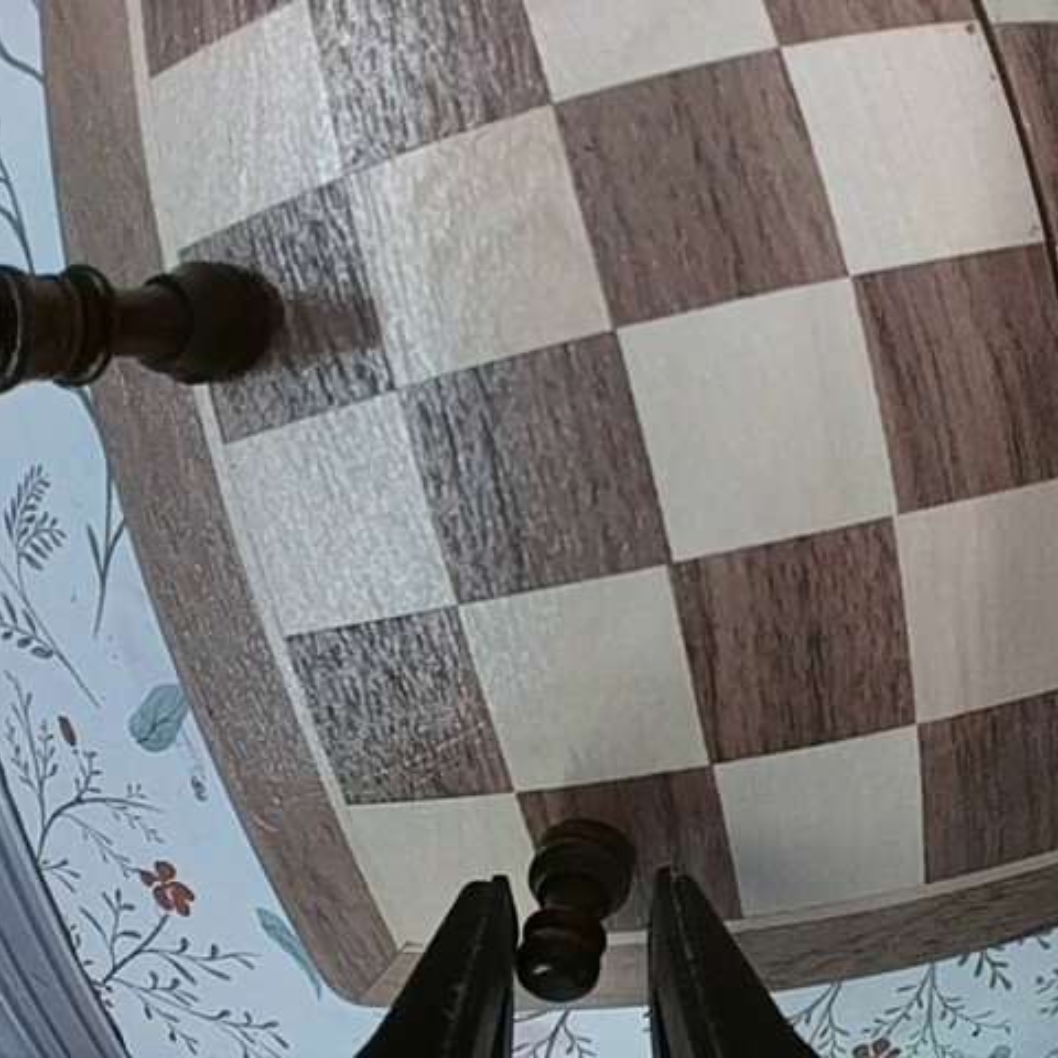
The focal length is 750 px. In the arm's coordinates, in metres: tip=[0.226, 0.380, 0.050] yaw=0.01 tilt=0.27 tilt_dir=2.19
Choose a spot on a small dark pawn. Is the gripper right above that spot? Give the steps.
Small dark pawn: pixel (580, 869)
Where the gripper would land: (577, 908)
Offset right in the image: about -0.001 m
Offset up in the image: about 0.001 m
Image right, in the arm's axes = (cos(yaw), sin(yaw)) = (cos(0.01), sin(0.01)) = (1.000, 0.010)
Image up, in the arm's axes = (-sin(yaw), cos(yaw)) = (-0.010, 1.000)
Move = offset right * image right + offset up * image up = -0.001 * (1.000, 0.010) + 0.001 * (-0.010, 1.000) = (-0.001, 0.001) m
Goal = tip + move = (0.226, 0.380) + (-0.001, 0.001) = (0.225, 0.381) m
Distance to move = sqrt((-0.001)^2 + 0.001^2) = 0.001 m
Lined up (within 0.02 m)? 0.001 < 0.02, so yes
